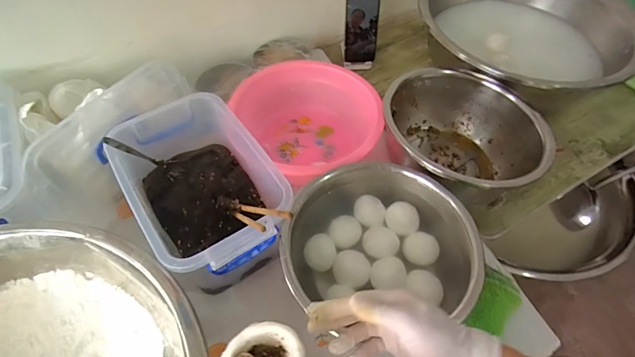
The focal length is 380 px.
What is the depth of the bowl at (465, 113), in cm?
69.1
